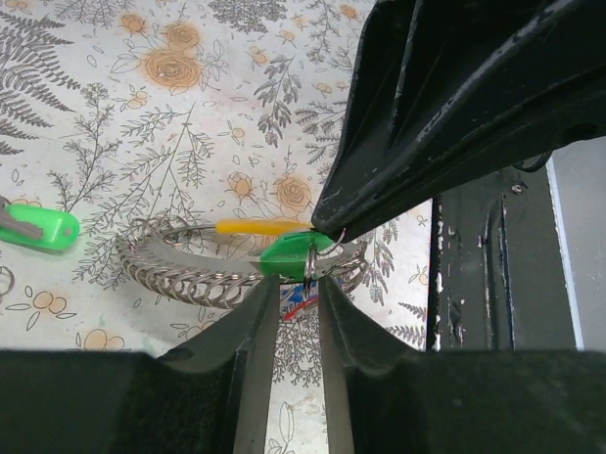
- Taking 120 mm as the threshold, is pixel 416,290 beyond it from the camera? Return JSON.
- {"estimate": true}
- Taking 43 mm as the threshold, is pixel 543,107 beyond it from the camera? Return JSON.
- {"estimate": true}
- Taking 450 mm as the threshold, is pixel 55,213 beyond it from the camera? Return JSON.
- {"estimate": false}
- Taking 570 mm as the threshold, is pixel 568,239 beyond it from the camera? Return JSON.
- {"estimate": false}
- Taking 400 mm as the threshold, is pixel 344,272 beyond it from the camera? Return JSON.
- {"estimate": false}
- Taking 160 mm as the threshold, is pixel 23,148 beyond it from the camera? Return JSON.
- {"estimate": true}
